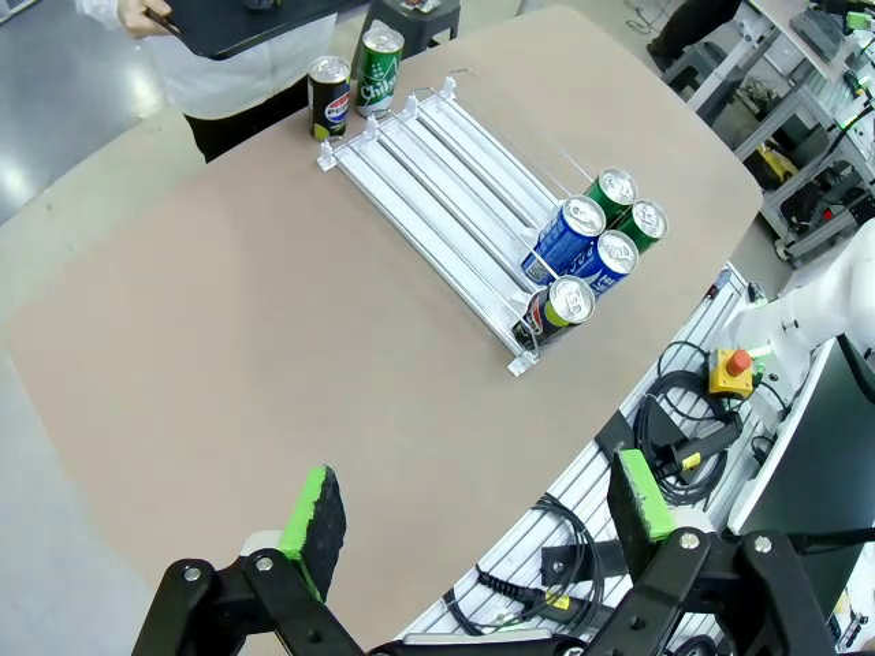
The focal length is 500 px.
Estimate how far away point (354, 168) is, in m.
0.620
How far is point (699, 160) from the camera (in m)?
0.795
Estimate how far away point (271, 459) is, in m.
0.501
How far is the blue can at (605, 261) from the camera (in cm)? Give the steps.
Actual span ≈ 4.7 cm
Endpoints: (591, 246), (621, 278)
Apparent span = √((621 - 591)² + (278 - 246)²) = 44 px
Depth = focal length · actual span / apparent span = 500 · 4.7 / 44 = 53.4 cm
